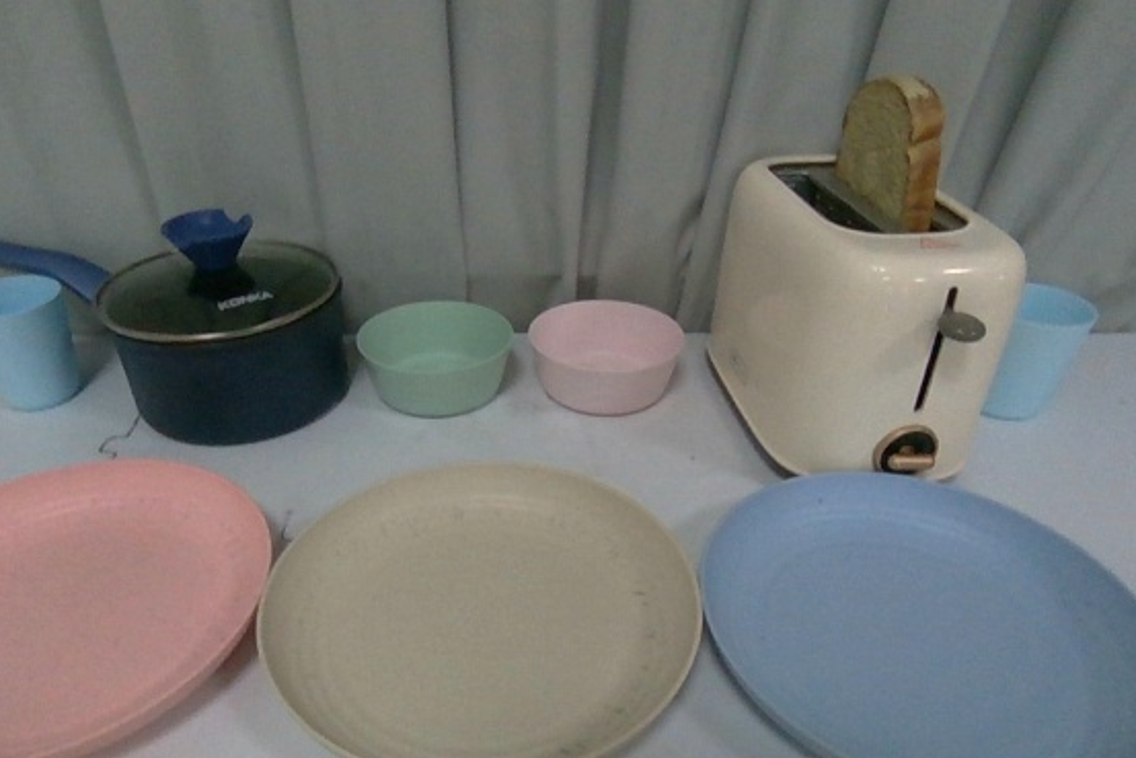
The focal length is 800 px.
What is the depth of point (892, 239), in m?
0.495
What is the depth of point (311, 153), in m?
0.592
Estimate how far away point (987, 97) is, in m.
0.568
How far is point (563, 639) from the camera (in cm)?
41.0
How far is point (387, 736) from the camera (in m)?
0.357
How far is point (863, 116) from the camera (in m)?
0.535
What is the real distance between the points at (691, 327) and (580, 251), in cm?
12.1
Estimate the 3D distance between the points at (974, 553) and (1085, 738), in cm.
12.8
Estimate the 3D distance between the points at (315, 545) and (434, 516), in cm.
7.5
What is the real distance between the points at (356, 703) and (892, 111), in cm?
47.4
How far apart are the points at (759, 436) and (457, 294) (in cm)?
28.2
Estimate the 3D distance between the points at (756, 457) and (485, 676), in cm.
27.1
